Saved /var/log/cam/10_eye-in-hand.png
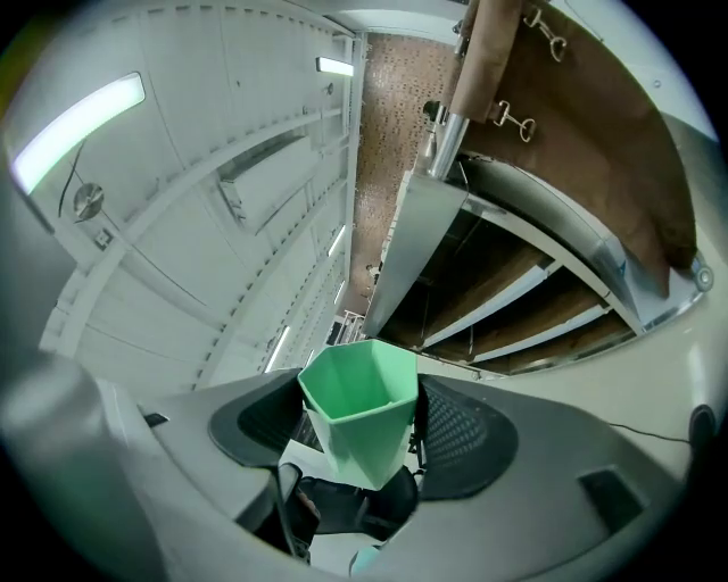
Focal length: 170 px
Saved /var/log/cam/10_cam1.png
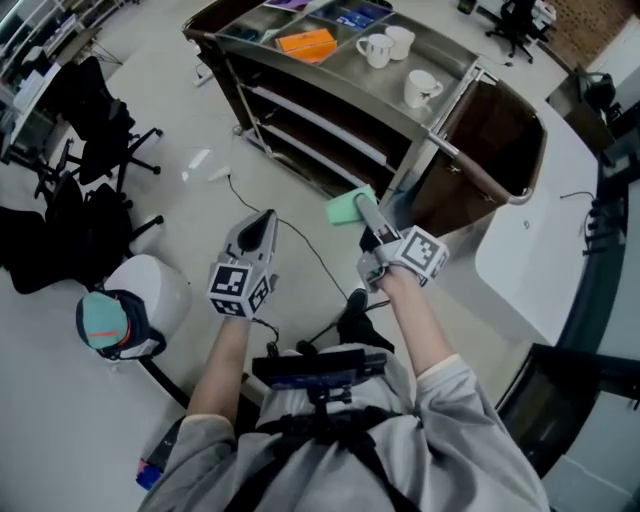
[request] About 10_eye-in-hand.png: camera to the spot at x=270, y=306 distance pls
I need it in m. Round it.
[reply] 3.3
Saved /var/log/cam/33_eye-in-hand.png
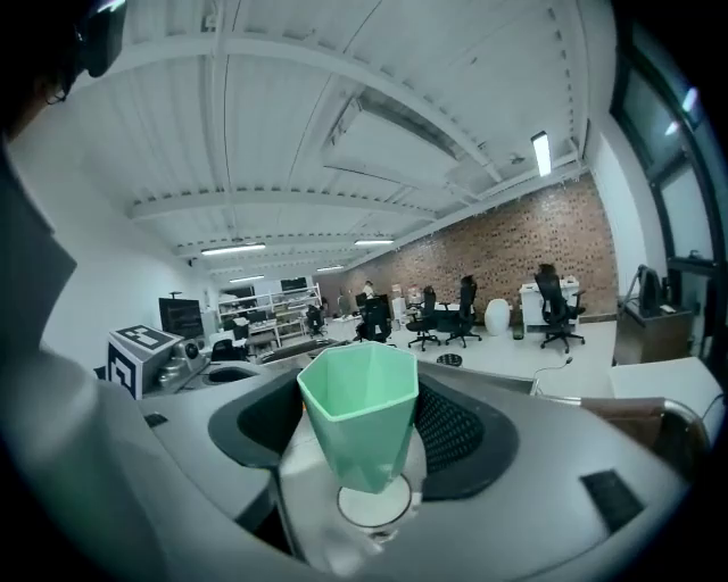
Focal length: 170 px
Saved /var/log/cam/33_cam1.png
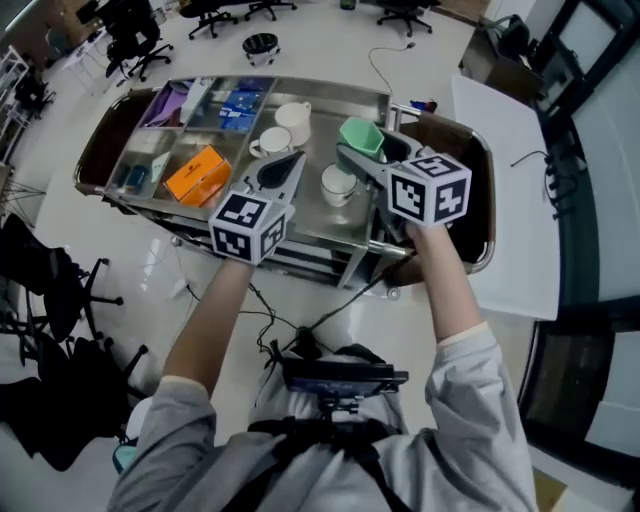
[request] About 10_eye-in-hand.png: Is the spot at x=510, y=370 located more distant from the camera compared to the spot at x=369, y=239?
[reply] no
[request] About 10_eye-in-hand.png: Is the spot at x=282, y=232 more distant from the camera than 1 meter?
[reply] yes
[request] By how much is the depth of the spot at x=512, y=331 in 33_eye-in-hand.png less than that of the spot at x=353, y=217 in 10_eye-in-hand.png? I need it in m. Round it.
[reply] 2.6
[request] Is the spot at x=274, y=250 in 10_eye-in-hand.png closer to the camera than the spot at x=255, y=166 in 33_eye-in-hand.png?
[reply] no
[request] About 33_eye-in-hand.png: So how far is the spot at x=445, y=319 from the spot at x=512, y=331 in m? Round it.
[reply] 1.4
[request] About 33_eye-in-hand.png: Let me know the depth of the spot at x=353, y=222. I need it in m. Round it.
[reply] 3.9
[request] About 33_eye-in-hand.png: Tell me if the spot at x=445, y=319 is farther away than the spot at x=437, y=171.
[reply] yes
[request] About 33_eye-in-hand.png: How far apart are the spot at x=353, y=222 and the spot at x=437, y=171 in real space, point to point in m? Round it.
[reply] 2.4
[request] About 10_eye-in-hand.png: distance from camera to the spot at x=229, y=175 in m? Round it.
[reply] 1.4
